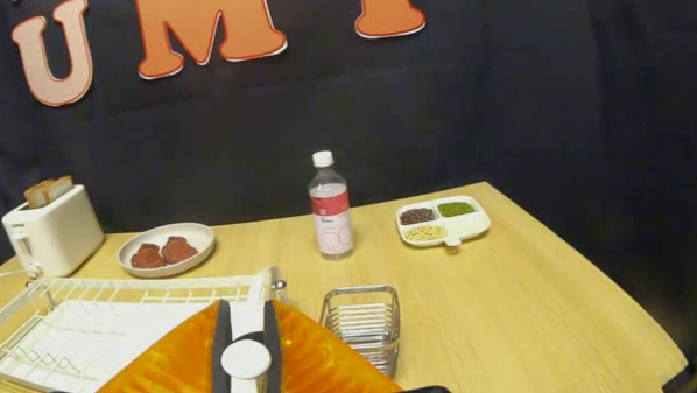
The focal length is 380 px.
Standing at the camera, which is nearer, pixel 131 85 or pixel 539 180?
pixel 131 85

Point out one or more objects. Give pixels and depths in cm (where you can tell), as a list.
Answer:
- light wooden table (536, 343): 34.1 cm
- ribbed orange translucent plate (326, 371)
- white wire dish rack (47, 323)
- clear plastic bottle (331, 208)
- white divided tray (443, 220): 61.3 cm
- white toaster (53, 230): 52.3 cm

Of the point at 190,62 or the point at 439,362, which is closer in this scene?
the point at 439,362

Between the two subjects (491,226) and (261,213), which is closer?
(491,226)

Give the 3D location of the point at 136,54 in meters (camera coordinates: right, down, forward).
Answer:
(-0.445, -0.350, 0.675)

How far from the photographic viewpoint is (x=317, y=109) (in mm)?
751

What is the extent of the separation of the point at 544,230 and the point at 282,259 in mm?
422

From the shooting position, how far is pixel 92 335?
39.3 centimetres

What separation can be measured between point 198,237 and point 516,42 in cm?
80.5

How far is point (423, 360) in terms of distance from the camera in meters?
0.354

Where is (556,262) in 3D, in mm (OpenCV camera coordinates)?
(291, 111, 461)

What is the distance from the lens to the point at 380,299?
481mm

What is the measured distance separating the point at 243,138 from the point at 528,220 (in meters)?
0.583

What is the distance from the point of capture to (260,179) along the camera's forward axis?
0.803 metres

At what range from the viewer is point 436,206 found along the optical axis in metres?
0.673

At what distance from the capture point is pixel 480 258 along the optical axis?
1.703ft

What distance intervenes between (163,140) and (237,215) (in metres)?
0.255

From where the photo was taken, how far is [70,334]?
0.386 meters
